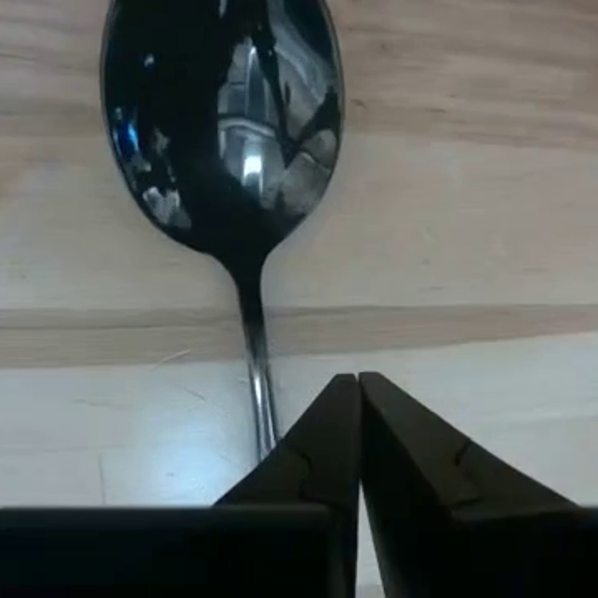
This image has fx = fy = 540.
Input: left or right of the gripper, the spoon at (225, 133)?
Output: Left
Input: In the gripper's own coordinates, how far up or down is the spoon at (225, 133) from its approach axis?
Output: 5.1 cm up
